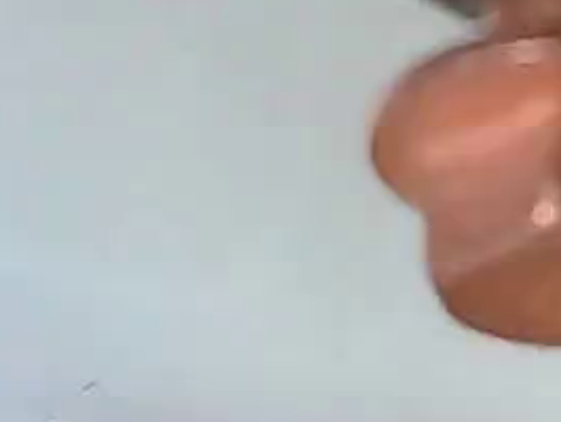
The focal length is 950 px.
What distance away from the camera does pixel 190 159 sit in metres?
0.307

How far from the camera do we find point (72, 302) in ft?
0.991

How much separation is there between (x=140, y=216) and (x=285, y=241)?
0.154 ft

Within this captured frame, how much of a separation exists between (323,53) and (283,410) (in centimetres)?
11.6

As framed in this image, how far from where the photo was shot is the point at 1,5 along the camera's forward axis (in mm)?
306

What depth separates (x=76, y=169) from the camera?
305 millimetres

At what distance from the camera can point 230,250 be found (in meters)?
0.305

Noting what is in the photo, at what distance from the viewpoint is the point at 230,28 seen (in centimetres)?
31.0

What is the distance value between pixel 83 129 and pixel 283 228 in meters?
0.071

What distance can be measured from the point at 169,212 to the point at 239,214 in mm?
22

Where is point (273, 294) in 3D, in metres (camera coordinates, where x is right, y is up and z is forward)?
(-0.002, -0.027, 0.305)

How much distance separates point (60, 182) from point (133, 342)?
56mm

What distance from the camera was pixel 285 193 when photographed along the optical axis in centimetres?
30.8

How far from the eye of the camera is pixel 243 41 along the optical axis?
310 mm

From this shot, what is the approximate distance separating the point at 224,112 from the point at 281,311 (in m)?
0.066

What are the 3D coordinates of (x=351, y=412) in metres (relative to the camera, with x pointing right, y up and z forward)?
(0.023, -0.064, 0.303)

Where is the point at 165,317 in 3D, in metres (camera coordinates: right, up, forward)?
(-0.036, -0.034, 0.303)

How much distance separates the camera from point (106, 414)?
11.79 inches
